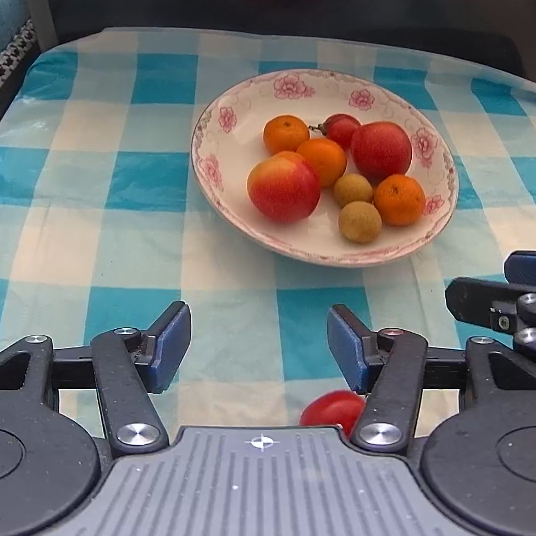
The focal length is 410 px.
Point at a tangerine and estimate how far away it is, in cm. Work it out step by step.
Location: (398, 199)
Endpoints: (387, 177), (413, 223)
Size in pixels = √((413 - 387)² + (223 - 177)²) = 53 px
Actual size ≈ 3.4 cm
Distance = focal length × actual size / size in pixels = 410 × 3.4 / 53 = 26.3 cm
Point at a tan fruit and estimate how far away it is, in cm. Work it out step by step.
Location: (359, 219)
Endpoints: (338, 222), (381, 222)
Size in pixels = 381 - 338 = 43 px
Actual size ≈ 2.7 cm
Distance = focal length × actual size / size in pixels = 410 × 2.7 / 43 = 25.7 cm
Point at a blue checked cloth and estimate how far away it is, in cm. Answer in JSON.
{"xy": [84, 224], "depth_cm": 25.9}
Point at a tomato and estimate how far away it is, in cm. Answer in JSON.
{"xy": [340, 408], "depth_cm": 18.1}
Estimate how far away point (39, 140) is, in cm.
29.5
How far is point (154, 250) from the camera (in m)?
0.254
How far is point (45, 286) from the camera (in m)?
0.229
